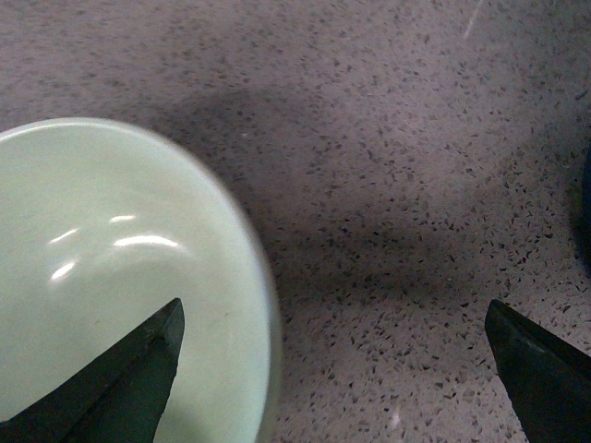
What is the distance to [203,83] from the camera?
16.1 centimetres

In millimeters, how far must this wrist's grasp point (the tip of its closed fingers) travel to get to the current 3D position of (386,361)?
48

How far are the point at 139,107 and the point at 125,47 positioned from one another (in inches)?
1.29

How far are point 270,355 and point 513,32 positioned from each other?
0.155m

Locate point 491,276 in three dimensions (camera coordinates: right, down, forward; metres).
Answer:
(0.071, 0.018, 0.132)

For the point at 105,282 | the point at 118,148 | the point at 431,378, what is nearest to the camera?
the point at 118,148

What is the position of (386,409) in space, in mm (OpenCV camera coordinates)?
(32, 65, 129)

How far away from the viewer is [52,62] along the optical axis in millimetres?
174

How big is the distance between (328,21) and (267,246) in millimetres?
100

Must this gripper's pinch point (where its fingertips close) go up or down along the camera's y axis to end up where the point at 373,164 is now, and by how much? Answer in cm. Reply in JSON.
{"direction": "up", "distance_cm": 4.7}

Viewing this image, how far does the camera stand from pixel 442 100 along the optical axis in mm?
145

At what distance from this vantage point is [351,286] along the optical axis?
0.139 meters

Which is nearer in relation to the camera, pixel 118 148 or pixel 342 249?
pixel 118 148

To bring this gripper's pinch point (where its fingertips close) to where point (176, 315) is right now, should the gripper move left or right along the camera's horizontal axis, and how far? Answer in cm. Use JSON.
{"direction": "left", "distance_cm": 3.8}

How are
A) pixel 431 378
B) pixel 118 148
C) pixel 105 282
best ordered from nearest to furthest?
pixel 118 148
pixel 431 378
pixel 105 282

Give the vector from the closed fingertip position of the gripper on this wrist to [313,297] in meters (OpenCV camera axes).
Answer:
(-0.001, 0.005, 0.039)

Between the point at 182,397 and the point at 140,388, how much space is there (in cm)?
6.7

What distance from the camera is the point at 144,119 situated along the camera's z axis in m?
0.162

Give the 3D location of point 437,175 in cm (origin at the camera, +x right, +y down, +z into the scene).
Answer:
(5.4, -1.9, 14.1)

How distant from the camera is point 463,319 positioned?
13.1cm

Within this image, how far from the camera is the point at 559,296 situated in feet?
0.421

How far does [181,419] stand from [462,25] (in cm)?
19.1

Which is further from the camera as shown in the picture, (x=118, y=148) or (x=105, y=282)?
(x=105, y=282)

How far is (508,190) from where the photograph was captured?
0.448ft

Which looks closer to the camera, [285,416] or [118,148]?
[118,148]

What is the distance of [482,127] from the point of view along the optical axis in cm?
14.1
